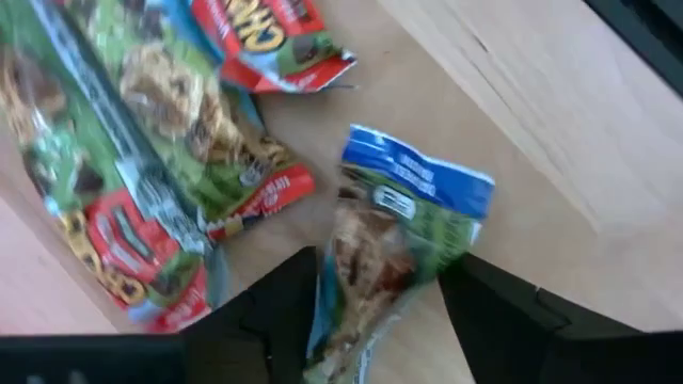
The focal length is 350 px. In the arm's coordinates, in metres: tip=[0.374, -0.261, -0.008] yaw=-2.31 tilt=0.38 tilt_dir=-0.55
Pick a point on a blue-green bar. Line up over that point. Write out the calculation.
Blue-green bar: at (397, 245)
Spot straight below the gripper: (376, 255)
Error right in the image: about 0.005 m
Error up in the image: about 0.007 m
Image right, in the arm's axes = (cos(yaw), sin(yaw)) = (cos(-2.31), sin(-2.31)) = (-0.674, -0.739)
Image up, in the arm's axes = (-sin(yaw), cos(yaw)) = (0.739, -0.674)
Move = error right * image right + error up * image up = 0.005 * (-0.674, -0.739) + 0.007 * (0.739, -0.674) = (0.002, -0.008) m
Target = tip + move = (0.374, -0.261) + (0.002, -0.008) = (0.376, -0.269) m
Distance to move = sqrt(0.002^2 + (-0.008)^2) = 0.008 m
Lined up before the move (within 0.02 m)? 0.008 < 0.02, so yes
